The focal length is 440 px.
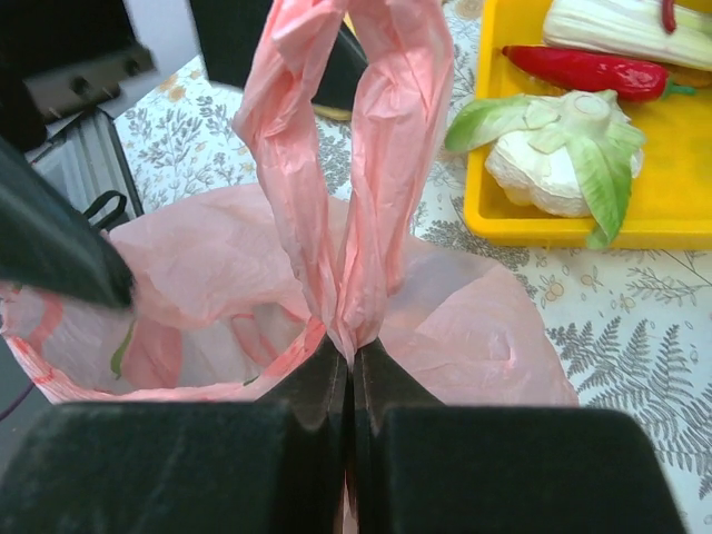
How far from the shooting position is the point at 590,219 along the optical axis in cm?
30.3

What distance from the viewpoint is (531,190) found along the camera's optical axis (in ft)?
1.02

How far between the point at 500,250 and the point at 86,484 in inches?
14.93

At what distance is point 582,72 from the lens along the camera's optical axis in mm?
357

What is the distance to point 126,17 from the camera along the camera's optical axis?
15.2 cm

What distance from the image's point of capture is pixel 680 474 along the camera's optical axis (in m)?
0.29

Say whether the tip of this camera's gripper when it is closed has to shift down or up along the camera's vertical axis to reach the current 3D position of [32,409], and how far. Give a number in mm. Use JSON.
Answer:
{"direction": "down", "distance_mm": 141}

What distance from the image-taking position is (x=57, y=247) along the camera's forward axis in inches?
2.93

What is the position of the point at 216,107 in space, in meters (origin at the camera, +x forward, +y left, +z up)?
(0.572, 0.184, 0.216)

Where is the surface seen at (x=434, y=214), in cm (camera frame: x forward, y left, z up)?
(41.4, -7.4, 5.5)

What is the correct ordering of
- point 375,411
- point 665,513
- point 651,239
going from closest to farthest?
point 665,513 → point 375,411 → point 651,239

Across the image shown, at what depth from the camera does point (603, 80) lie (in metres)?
0.35

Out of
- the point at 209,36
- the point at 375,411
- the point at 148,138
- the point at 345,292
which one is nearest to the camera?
the point at 375,411

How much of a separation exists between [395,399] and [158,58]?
2.320ft

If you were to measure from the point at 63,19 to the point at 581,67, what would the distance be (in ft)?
1.20

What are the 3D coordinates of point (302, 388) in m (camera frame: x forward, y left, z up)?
(0.086, 0.011, -0.023)

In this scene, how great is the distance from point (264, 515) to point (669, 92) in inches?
16.83

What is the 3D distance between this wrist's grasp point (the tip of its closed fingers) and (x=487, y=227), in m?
0.21

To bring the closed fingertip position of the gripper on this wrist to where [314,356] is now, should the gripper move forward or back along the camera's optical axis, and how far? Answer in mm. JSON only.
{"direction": "back", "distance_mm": 43}

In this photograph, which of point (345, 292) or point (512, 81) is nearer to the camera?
point (345, 292)

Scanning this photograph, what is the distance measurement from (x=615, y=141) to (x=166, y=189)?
49.0cm

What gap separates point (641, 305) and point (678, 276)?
0.114 ft

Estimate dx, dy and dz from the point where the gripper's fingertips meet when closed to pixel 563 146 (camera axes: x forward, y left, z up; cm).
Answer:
(15.2, -14.5, 10.6)

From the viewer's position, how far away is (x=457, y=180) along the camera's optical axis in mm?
417

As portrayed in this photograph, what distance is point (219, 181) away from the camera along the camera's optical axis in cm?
52.4

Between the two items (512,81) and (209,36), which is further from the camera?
(512,81)

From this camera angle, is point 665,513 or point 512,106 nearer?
point 665,513
